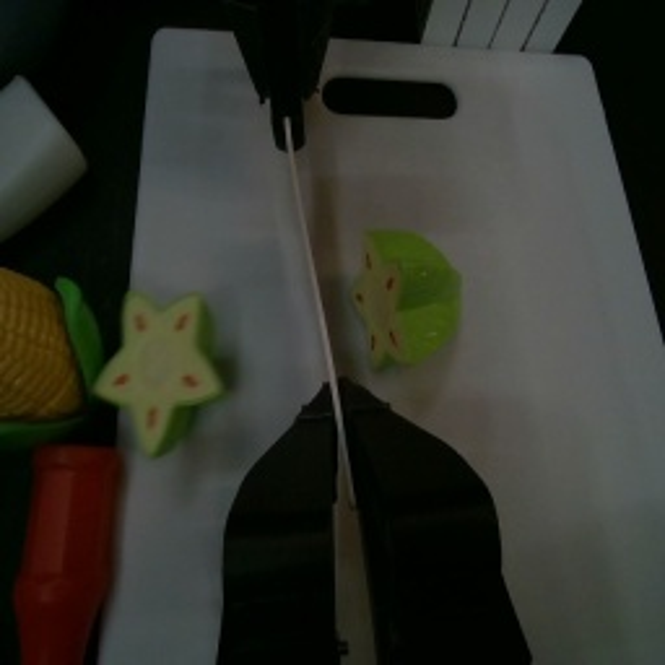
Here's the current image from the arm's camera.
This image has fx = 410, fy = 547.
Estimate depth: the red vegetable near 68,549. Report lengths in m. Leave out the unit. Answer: 0.145
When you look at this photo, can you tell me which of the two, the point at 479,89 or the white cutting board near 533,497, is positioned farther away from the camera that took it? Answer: point at 479,89
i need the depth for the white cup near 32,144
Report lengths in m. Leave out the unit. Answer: 0.182
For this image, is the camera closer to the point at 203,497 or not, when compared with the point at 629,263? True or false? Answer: true
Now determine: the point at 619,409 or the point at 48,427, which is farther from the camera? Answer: point at 619,409
